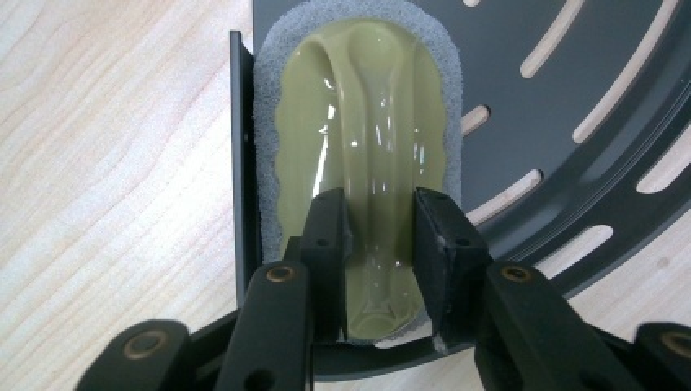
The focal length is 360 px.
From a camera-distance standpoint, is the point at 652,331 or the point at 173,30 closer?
the point at 652,331

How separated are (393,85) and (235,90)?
49 millimetres

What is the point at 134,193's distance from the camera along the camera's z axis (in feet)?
0.502

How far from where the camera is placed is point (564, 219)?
170 mm

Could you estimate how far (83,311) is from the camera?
0.525 ft

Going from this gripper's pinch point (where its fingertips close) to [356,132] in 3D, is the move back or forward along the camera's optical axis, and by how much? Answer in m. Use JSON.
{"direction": "back", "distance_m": 0.020}

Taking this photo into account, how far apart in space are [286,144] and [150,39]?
0.275ft

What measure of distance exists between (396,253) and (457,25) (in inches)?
4.27

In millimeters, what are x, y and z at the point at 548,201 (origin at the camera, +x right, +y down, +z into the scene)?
(97, 3, 169)

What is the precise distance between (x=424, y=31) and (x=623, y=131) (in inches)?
4.23

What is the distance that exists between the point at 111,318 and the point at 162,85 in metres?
0.108

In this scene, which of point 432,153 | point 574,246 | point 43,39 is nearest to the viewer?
point 432,153

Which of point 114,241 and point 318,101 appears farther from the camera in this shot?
point 114,241

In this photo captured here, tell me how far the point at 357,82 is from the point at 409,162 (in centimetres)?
2.6

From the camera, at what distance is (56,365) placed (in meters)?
0.163

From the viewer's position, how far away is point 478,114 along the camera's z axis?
160 millimetres

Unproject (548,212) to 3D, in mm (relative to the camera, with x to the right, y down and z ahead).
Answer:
(97, 8, 169)

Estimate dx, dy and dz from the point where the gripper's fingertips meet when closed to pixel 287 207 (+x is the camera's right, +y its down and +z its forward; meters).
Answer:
(-0.028, -0.004, 0.001)

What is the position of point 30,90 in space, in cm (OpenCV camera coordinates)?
(-12.8, -4.3, 14.2)

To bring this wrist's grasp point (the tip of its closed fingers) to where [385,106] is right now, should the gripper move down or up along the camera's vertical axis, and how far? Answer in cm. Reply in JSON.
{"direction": "up", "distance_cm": 3.1}

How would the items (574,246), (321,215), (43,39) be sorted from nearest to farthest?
(321,215), (43,39), (574,246)

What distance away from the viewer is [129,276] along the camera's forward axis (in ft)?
0.522

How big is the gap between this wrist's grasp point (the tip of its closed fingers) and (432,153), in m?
0.029

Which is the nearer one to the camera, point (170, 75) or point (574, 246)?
point (170, 75)

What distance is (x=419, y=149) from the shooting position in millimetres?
111

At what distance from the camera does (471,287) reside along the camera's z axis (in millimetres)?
77

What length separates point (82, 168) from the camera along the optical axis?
0.149 metres
